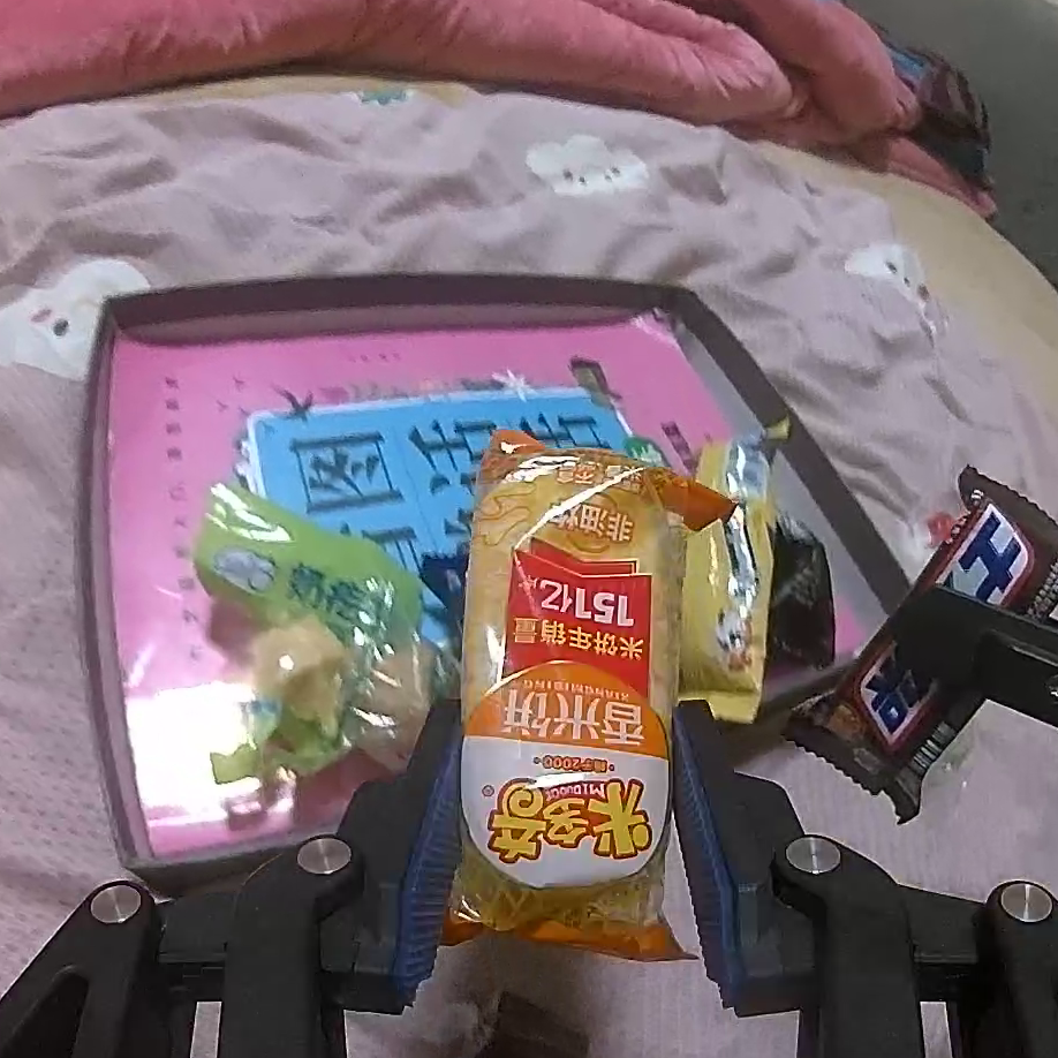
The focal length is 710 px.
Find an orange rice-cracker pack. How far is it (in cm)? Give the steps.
Location: (581, 535)
Edge pixels: (462, 684), (673, 708)
Size in the image = √((673 − 462)² + (708 − 684)²) = 212 px
Real size ≈ 3.4 cm
Depth = focal length × real size ÷ size in the image = 710 × 3.4 ÷ 212 = 11.4 cm
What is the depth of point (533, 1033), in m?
0.152
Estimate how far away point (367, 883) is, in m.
0.076
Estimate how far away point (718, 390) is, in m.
0.364
